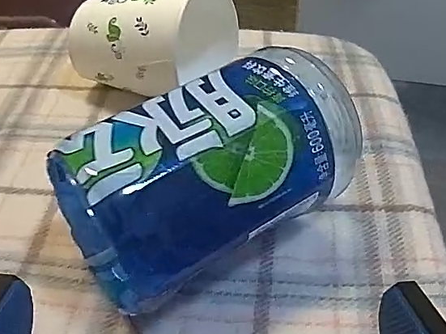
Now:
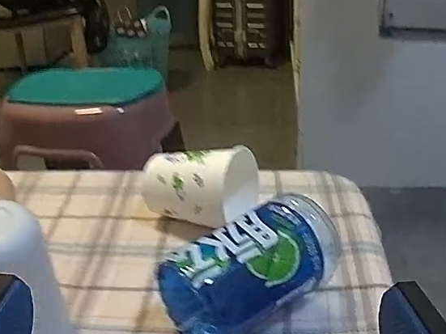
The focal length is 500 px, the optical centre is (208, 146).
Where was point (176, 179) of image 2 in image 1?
[113, 27]
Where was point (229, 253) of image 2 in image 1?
[164, 141]
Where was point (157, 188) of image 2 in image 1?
[86, 42]
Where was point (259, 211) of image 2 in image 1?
[227, 71]
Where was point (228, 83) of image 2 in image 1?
out of view
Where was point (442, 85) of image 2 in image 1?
out of view
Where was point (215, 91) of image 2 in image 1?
out of view
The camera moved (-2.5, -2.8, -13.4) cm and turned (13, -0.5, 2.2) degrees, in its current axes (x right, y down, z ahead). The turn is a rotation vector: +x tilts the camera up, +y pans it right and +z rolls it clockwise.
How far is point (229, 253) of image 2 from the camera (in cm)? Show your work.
Same point in image 1: (164, 141)
Lens distortion: small
With the camera's turn undone = (164, 141) rotated by (-13, 0.5, -2.2) degrees = (169, 258)
Disparity in x = 169 - 229 = -60 px
Pixels from centre = 169 - 208 = -39 px
Depth = (focal length * move right - pixels from centre * move ahead) / disparity = (500 * (-2.5) - (-39) * (-13.4)) / (-60) = (-1250 - 522.6) / (-60) = -1772.6 / (-60) = 29.5 cm
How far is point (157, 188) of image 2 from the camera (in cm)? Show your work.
Same point in image 1: (86, 42)
Lens distortion: too large to triangulate
Depth ≈ 41.1 cm
